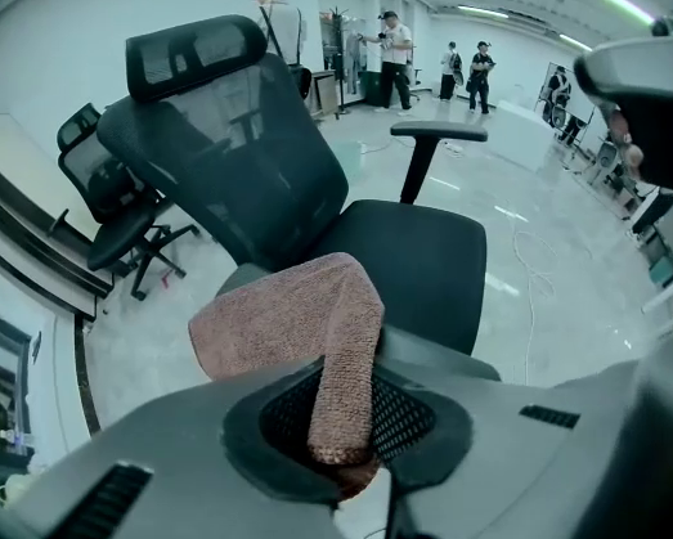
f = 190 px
Tell me which of the point at (238, 113) and the point at (466, 103) sits nearer to the lens. Tell me briefly. Answer: The point at (238, 113), it seems.
distance camera the armrest at (440, 133)
Give it in mm. Roughly is fine. Tell me briefly. Answer: 379 mm.
How far away from the viewer does the point at (436, 170) sit in mm? Roughly is fine. Answer in a sentence. Answer: That's 1594 mm.
